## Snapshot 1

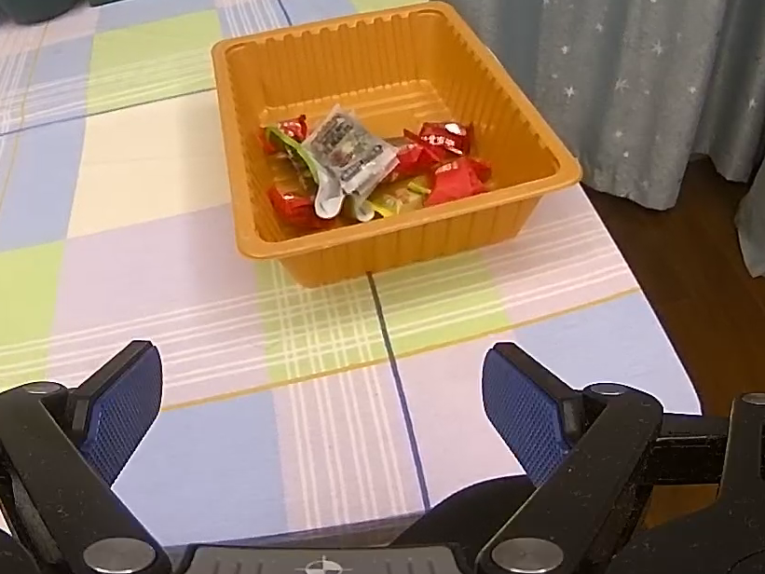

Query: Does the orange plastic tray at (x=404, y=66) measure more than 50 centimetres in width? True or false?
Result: false
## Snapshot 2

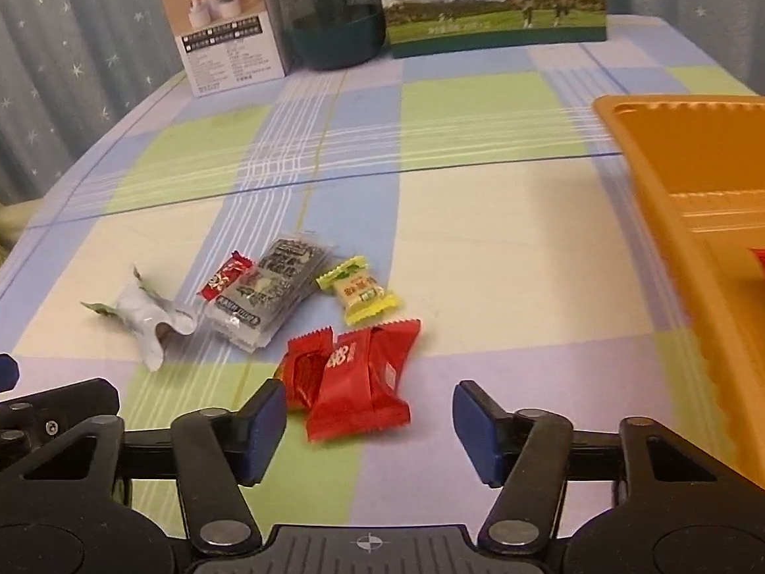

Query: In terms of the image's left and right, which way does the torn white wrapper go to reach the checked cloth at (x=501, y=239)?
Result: right
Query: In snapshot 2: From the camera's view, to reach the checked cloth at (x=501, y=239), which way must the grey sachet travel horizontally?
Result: right
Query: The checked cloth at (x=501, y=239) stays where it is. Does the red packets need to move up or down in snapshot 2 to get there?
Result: up
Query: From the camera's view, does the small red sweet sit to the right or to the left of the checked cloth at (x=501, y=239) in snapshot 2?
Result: left
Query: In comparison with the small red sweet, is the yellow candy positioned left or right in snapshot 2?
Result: right
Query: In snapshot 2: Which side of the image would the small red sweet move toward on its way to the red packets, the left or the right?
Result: right
